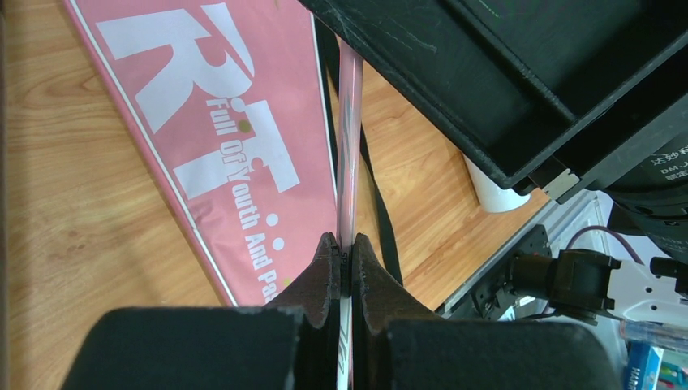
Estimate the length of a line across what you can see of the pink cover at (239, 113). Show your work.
Actual span ≈ 17.7 cm
Edges: (147, 161), (319, 73)
Span in the image = sqrt((319 - 147)^2 + (161 - 73)^2) = 193 px
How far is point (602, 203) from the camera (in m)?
0.71
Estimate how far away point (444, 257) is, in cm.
47.0
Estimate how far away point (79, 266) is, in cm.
25.7
